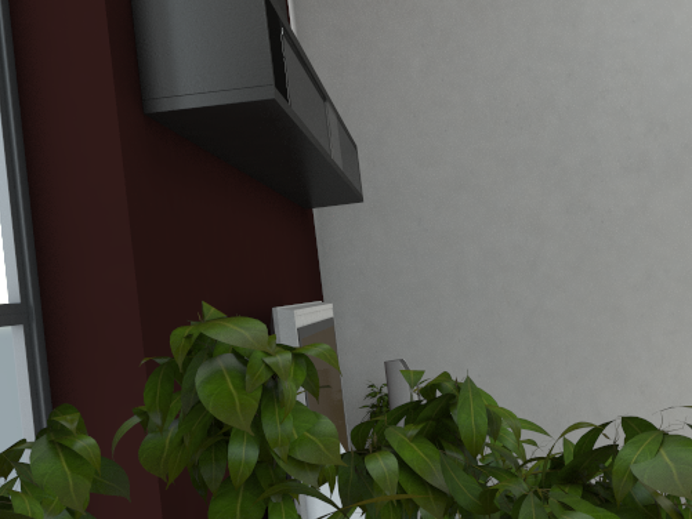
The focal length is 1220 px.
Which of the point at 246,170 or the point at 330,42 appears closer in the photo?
the point at 246,170

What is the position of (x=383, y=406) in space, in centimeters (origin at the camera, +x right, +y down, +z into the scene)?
(19, 75, 627)

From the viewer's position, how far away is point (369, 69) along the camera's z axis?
687 centimetres

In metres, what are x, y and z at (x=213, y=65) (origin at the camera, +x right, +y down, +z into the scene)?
(-0.31, -0.45, 2.88)

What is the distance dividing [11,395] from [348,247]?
14.7 feet

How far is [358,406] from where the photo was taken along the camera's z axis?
6.83 m

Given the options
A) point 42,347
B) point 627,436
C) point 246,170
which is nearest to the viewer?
point 627,436

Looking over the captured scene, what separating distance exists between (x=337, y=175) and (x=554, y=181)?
225 cm

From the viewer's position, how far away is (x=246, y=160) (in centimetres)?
403

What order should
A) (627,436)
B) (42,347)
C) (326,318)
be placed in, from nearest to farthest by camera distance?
(627,436) < (42,347) < (326,318)

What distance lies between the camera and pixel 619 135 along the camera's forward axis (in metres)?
6.76

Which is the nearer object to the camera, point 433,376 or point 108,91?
point 108,91

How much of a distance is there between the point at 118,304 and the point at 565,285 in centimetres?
447

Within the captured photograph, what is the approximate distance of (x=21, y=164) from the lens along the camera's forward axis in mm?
2620

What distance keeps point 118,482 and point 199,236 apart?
7.69 feet

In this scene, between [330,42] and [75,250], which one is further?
[330,42]

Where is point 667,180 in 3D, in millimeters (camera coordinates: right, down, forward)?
(1805, -445, 6736)

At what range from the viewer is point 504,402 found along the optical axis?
6.78 m

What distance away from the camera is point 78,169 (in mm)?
2642

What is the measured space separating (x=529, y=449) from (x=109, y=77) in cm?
462

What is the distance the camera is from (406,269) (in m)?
6.83

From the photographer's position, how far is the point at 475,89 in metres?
6.82

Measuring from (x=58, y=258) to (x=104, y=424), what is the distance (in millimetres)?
359
